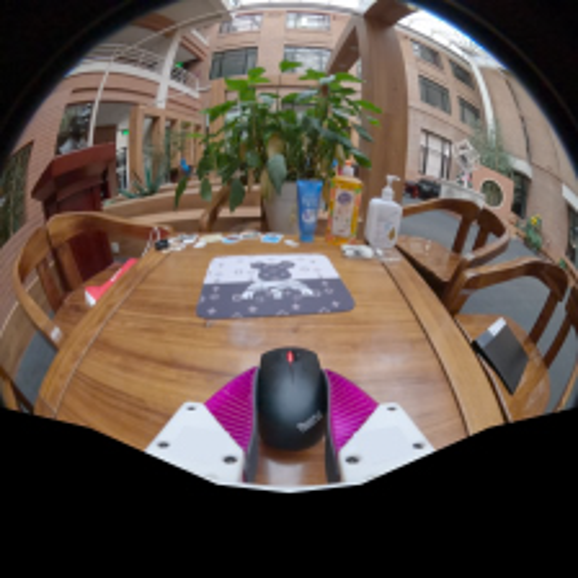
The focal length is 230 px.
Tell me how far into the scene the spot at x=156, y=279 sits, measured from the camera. 0.401 metres.
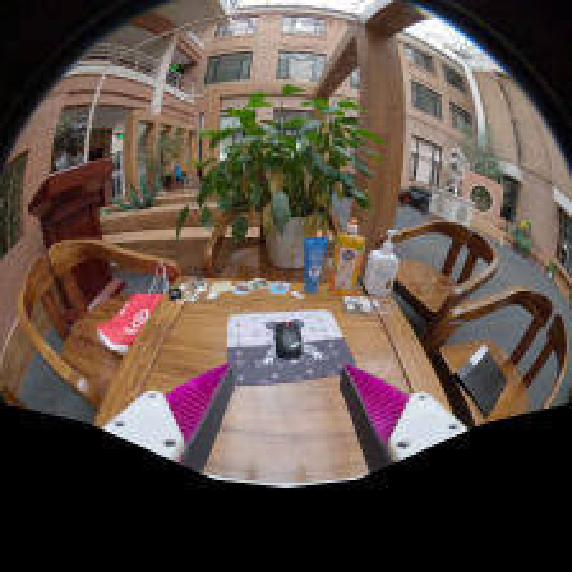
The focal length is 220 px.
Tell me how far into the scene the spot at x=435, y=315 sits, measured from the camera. 0.822 metres.
